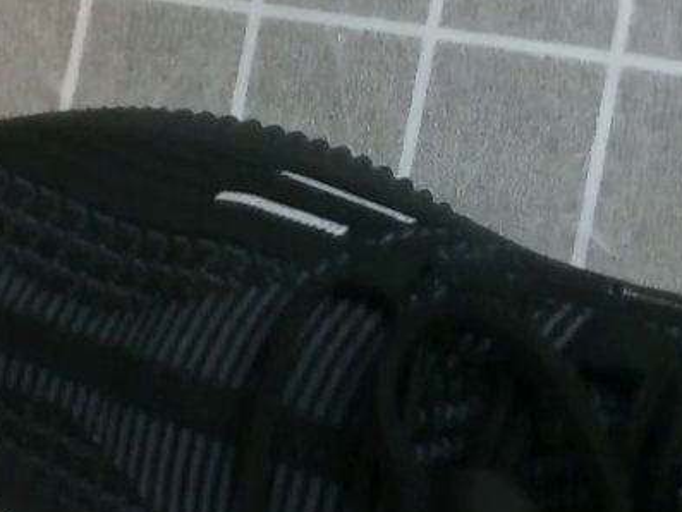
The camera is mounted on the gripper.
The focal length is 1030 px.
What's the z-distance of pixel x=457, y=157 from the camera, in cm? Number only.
22.9
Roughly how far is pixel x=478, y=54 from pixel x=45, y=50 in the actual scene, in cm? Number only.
9.9
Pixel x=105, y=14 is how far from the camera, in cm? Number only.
24.3
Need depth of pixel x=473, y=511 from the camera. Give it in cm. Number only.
9.2
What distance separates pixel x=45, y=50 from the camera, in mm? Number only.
243
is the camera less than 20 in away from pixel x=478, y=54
yep
